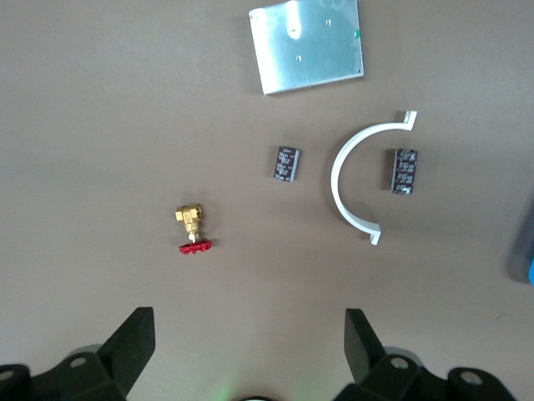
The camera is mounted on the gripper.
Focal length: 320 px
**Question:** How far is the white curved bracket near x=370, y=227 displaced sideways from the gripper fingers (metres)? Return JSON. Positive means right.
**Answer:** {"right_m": 0.162}

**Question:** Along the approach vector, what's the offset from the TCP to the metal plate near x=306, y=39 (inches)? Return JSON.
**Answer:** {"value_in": 10.1}

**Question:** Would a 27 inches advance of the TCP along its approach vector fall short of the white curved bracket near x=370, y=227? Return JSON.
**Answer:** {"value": false}

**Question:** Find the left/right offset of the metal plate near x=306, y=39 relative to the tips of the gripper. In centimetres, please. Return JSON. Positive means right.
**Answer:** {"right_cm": 5.6}

